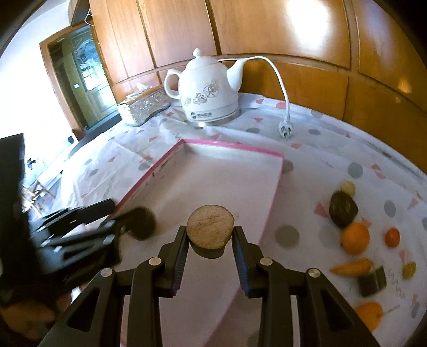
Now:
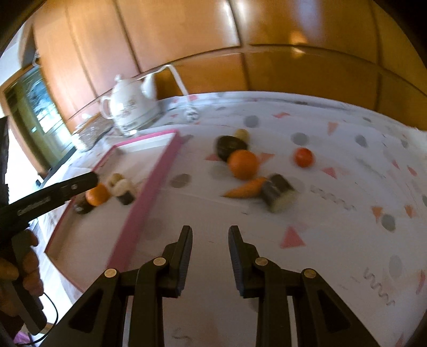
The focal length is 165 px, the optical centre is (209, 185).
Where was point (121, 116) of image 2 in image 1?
[193, 101]
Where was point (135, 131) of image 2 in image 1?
[207, 125]
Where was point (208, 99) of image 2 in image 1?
[300, 113]
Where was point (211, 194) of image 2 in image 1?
[319, 265]
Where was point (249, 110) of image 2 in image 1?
[346, 148]
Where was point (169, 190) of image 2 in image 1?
[273, 247]
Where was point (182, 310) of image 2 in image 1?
out of view
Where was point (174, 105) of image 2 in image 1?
[256, 105]
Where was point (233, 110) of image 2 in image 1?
[330, 141]
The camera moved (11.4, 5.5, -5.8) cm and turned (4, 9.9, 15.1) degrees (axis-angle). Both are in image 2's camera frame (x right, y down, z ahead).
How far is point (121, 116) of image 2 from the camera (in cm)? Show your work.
Match in image 1: (193, 101)
Lens distortion: too large to triangulate
Depth by eye ≈ 39.8 cm
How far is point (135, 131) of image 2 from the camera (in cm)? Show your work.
Match in image 1: (207, 125)
Lens distortion: too large to triangulate
Depth by eye ≈ 44.3 cm
